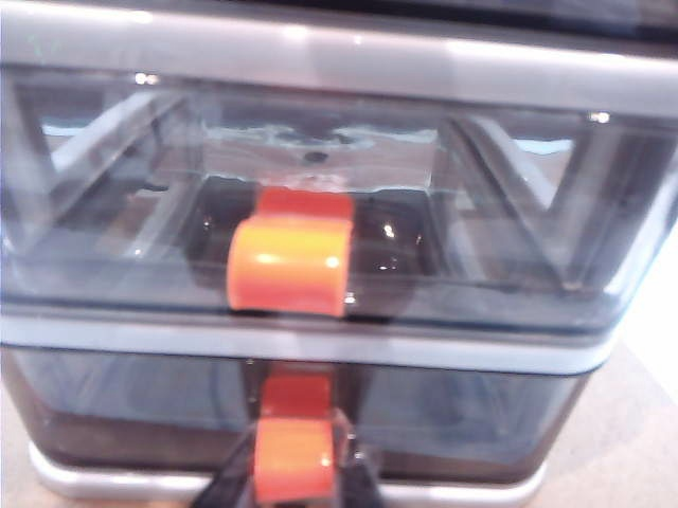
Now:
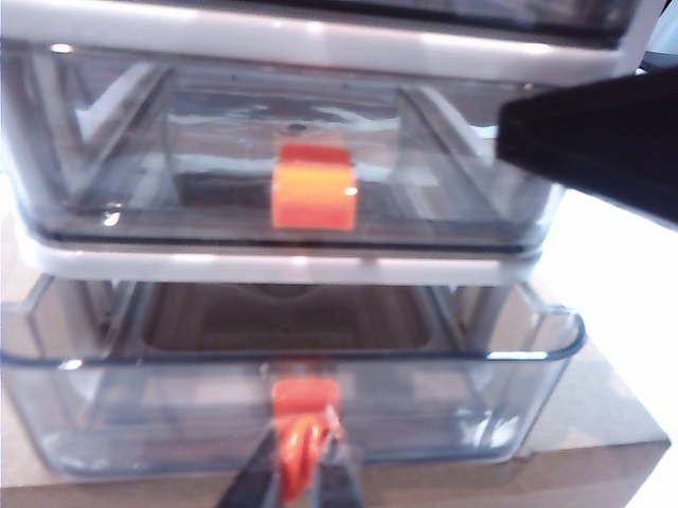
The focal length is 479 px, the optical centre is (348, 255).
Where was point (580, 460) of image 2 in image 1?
out of view
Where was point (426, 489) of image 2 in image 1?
out of view
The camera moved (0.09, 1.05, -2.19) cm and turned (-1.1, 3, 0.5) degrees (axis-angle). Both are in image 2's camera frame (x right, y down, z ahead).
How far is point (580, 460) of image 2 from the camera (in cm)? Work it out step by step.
In image 1: out of view, so can't triangulate
Estimated depth ≈ 15.4 cm
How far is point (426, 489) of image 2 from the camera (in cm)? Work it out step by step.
In image 1: out of view, so can't triangulate
Estimated depth ≈ 15.1 cm
